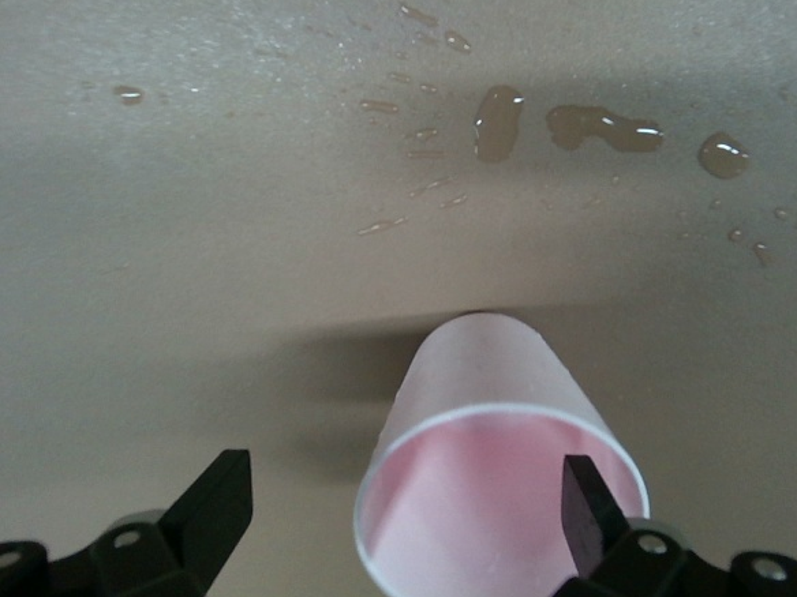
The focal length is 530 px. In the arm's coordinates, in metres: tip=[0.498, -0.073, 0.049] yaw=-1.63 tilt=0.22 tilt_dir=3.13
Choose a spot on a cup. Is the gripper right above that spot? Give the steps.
Cup: pixel (459, 495)
Going straight down, the gripper lands at: (410, 448)
Gap right in the picture ≈ 0.017 m
Gap up in the picture ≈ -0.021 m
Picture right, in the arm's axes = (cos(yaw), sin(yaw)) = (cos(-1.63), sin(-1.63)) = (-0.059, -0.998)
Picture up, in the arm's axes = (-sin(yaw), cos(yaw)) = (0.998, -0.059)
Move = gap right * picture right + gap up * picture up = 0.017 * (-0.059, -0.998) + (-0.021) * (0.998, -0.059) = (-0.022, -0.016) m
Target = tip + move = (0.498, -0.073) + (-0.022, -0.016) = (0.476, -0.089) m
Length of the move = sqrt((-0.022)^2 + (-0.016)^2) = 0.027 m
Lined up (within 0.02 m)? 0.027 >= 0.02, so no
